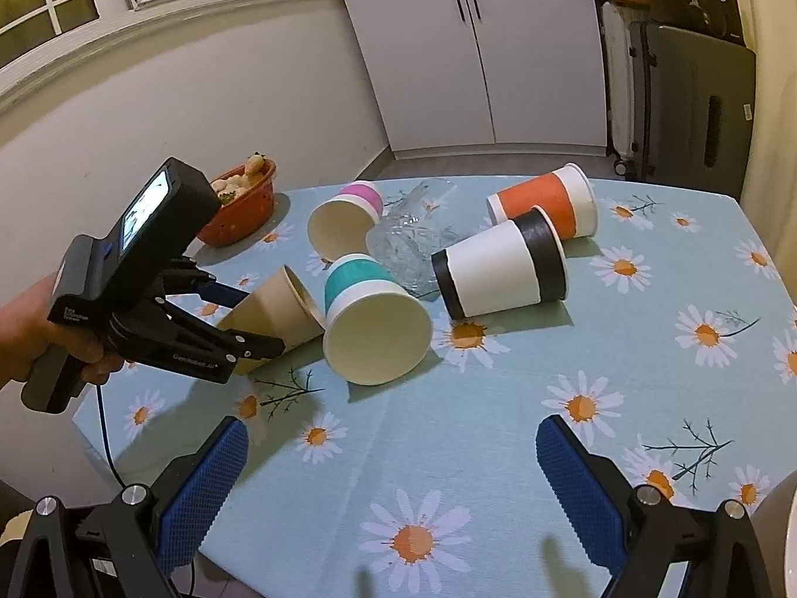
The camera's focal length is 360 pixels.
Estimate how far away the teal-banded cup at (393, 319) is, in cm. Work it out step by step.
Real size ~ 6.9 cm
Endpoints: (326, 318), (431, 321)
Apparent size = sqrt((431 - 326)**2 + (321 - 318)**2) = 105 px
Depth = focal length * real size / apparent size = 360 * 6.9 / 105 = 23.7 cm
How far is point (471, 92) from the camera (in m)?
1.266
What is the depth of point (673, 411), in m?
0.177
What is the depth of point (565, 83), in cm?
107.5
